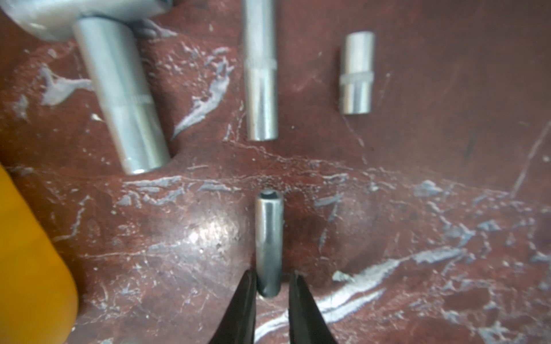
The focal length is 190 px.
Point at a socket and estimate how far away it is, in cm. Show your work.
Pixel: (269, 238)
Edges: (268, 297), (270, 189)
Size in pixels = √((270 - 268)² + (297 - 189)²) = 108 px
True size ≈ 4.9 cm
Distance from the camera = focal length · true size / size in pixels = 190 · 4.9 / 108 = 8.6 cm
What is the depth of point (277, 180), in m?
0.087
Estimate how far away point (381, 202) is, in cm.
8.6
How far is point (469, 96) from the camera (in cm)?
7.4
